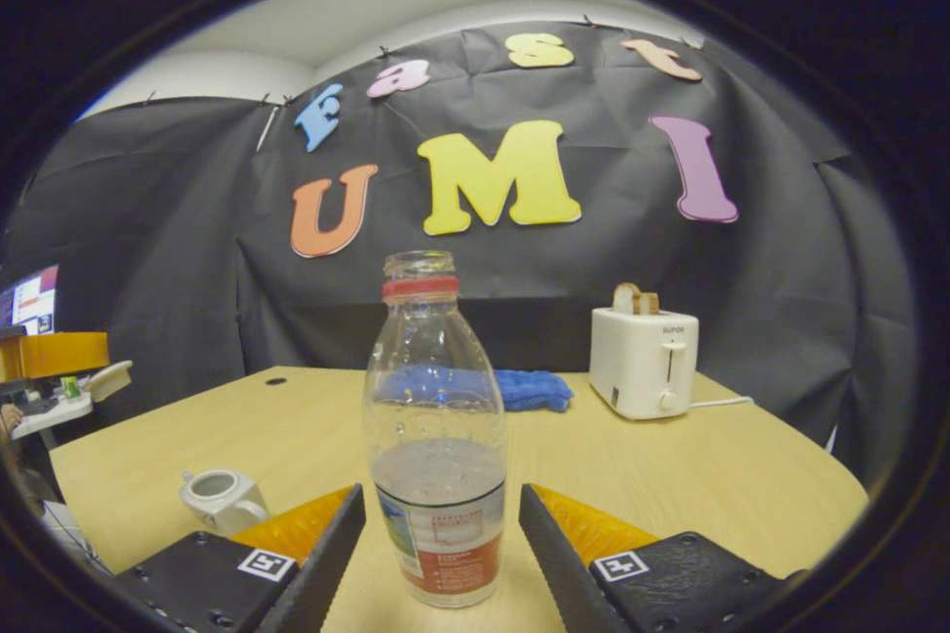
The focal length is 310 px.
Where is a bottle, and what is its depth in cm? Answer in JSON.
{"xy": [433, 413], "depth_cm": 11.5}
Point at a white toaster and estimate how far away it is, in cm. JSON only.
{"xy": [642, 357], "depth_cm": 36.7}
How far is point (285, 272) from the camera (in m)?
0.892
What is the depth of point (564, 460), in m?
0.331
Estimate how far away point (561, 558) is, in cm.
7.9
